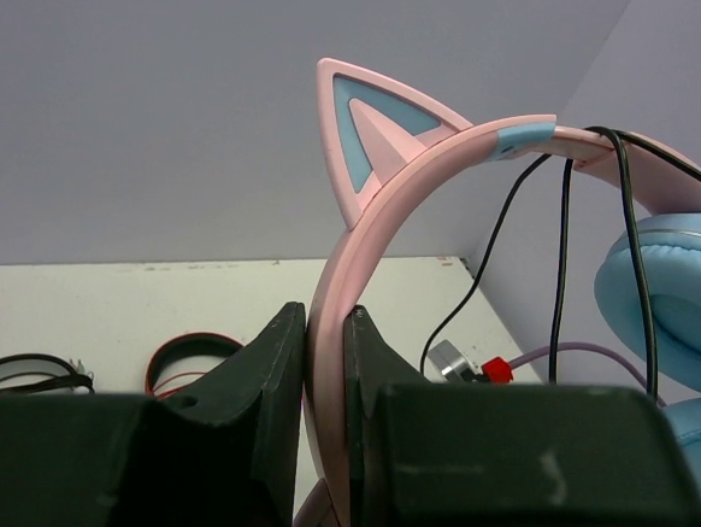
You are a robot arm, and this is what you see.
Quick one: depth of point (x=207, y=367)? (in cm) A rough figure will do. 70 centimetres
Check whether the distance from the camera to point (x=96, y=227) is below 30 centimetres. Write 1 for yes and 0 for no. 0
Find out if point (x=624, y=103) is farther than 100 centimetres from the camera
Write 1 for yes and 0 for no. 0
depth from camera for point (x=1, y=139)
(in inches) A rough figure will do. 23 inches
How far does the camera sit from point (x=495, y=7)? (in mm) 699 millimetres
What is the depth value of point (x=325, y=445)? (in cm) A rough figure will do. 12 centimetres
